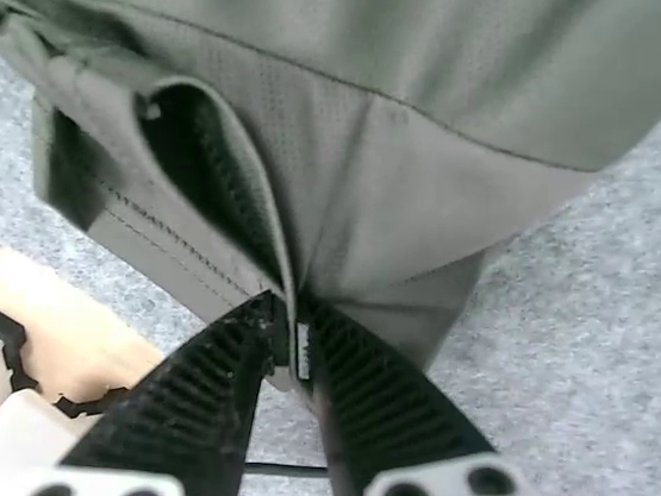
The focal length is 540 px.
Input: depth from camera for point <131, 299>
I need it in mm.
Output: 176 mm
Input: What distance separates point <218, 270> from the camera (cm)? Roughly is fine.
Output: 15 cm
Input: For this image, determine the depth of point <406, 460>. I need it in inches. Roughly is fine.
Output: 3 in
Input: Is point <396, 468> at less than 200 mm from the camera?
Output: yes
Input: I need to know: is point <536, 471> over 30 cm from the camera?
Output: no
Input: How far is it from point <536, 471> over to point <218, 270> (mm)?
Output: 132 mm
